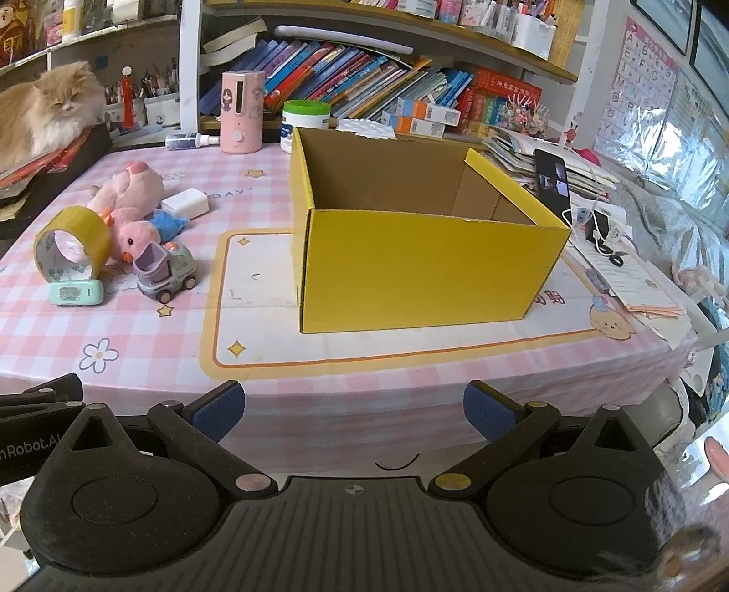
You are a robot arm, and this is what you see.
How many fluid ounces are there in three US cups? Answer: Three US cups make 24 US fluid ounces.
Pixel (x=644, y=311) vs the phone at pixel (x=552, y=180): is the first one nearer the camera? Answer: Yes.
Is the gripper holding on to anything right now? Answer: No, its jaws are open and it isn't holding anything.
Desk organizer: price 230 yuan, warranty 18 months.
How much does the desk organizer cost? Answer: The desk organizer costs 230 yuan.
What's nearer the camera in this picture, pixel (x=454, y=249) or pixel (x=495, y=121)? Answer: Pixel (x=454, y=249).
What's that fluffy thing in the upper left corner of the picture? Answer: It's an orange and white long-haired cat.
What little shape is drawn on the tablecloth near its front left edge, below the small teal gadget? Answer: It's a simple white flower with a yellow centre.
